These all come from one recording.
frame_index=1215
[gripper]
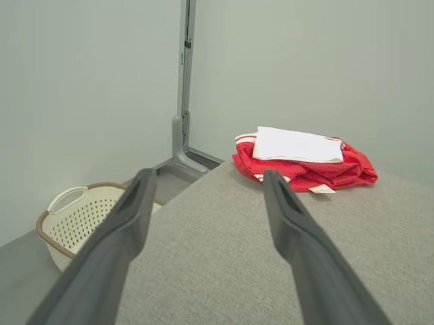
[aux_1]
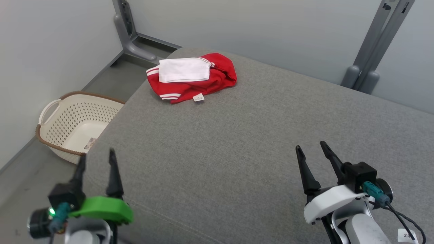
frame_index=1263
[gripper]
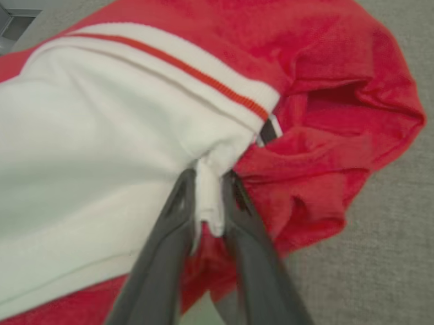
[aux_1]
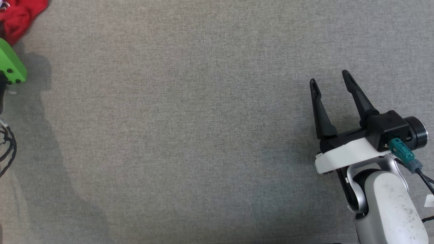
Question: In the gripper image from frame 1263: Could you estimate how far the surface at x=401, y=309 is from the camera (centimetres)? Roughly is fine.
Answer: 9

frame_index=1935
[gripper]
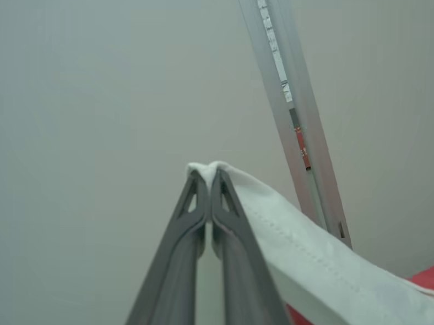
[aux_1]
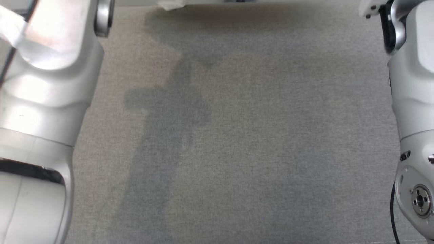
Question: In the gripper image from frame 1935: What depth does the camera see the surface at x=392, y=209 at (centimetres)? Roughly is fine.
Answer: 54

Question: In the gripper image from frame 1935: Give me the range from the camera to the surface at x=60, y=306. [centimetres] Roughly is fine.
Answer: 53

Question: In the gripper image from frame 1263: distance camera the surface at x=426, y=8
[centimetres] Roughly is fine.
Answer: 15

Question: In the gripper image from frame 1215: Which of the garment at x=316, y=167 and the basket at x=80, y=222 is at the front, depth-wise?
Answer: garment

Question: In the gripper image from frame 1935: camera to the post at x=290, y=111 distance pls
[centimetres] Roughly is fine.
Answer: 51

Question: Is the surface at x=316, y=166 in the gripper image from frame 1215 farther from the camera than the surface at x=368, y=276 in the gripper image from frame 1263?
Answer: yes

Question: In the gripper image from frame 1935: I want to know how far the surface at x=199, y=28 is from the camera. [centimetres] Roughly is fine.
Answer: 47

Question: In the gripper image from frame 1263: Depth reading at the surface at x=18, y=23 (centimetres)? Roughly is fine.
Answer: 59

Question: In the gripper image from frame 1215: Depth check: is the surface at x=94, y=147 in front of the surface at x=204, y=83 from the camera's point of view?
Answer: yes

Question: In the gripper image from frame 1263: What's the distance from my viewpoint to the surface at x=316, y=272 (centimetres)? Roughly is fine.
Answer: 10

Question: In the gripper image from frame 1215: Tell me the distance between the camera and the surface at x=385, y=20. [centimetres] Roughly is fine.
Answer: 67

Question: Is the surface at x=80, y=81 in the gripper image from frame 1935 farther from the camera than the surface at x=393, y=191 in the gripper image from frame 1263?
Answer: yes

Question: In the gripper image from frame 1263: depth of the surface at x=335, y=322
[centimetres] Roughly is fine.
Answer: 9

